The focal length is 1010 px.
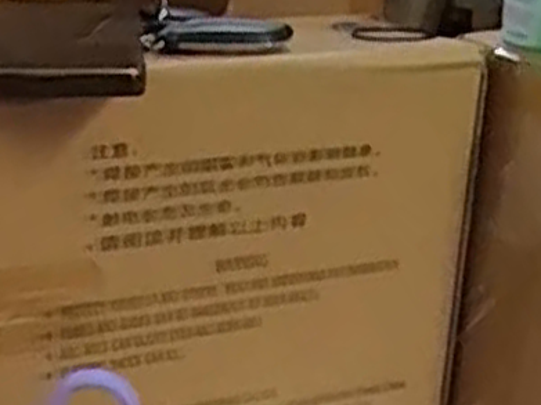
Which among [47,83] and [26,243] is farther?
[26,243]

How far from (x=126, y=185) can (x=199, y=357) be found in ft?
0.360

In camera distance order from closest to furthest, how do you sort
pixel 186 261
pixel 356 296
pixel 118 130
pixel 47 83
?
pixel 47 83
pixel 118 130
pixel 186 261
pixel 356 296

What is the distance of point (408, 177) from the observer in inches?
21.69

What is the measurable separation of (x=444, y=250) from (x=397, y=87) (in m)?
0.103

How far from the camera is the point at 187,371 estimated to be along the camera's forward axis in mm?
533

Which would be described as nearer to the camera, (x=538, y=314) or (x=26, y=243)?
(x=26, y=243)

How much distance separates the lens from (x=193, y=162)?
1.608 ft

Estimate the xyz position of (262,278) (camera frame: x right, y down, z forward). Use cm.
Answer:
(-0.5, 4.0, 53.5)

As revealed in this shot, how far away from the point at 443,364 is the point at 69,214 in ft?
0.840

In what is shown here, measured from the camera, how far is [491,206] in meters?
0.593

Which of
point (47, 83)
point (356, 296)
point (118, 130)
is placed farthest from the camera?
point (356, 296)

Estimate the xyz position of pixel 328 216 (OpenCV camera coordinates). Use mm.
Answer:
(30, 7, 539)

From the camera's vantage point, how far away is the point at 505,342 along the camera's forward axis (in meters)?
0.602

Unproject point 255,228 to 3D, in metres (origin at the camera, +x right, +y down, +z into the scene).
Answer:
(-0.008, 0.013, 0.522)

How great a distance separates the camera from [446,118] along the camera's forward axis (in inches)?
21.56

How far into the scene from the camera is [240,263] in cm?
52.5

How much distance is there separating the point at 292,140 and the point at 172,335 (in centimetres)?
11.7

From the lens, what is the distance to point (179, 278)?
51.2 cm

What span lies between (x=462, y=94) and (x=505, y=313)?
5.26 inches

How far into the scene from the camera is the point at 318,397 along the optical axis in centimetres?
57.8

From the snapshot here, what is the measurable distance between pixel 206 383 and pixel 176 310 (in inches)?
1.91
